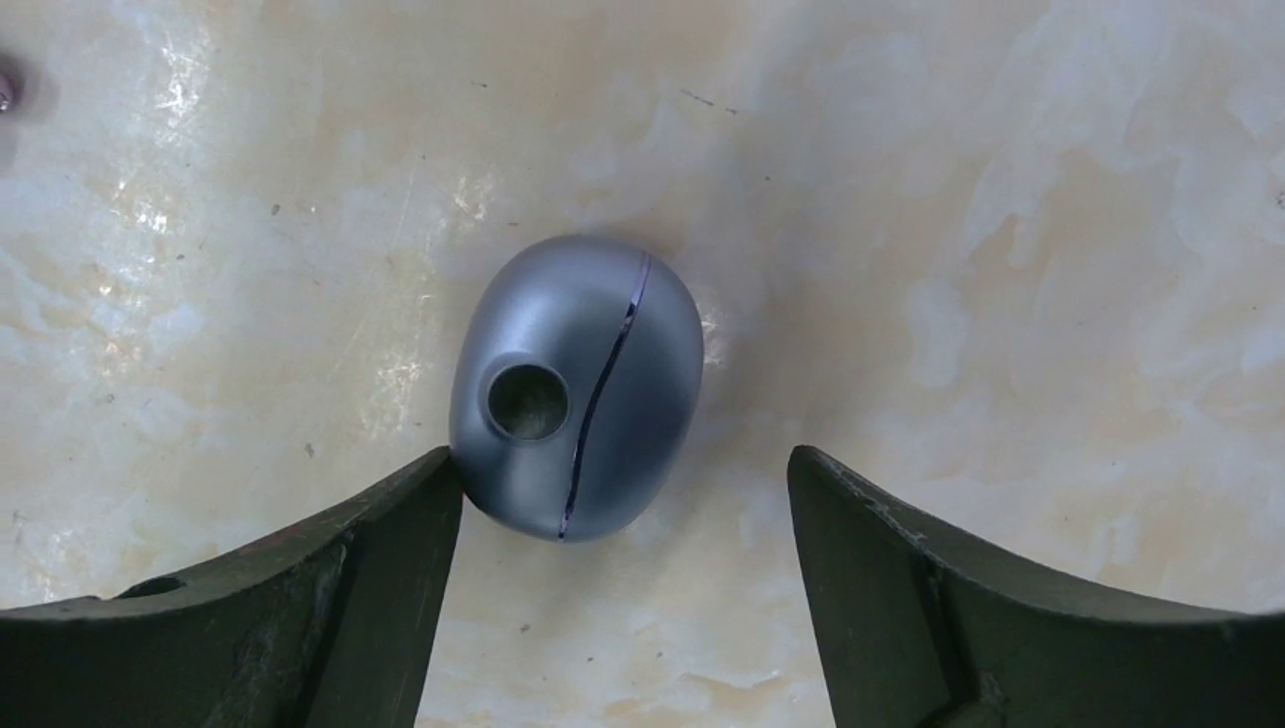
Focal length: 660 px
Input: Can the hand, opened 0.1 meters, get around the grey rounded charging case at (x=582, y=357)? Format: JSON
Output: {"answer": true}
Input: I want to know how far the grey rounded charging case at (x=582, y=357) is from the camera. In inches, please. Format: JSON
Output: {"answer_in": 4.8}
